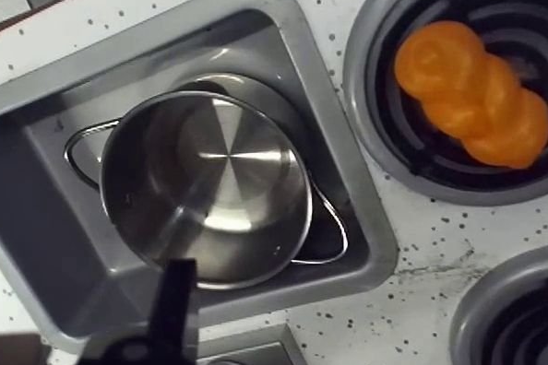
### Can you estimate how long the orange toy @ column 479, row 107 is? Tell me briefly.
About 3.0 in.

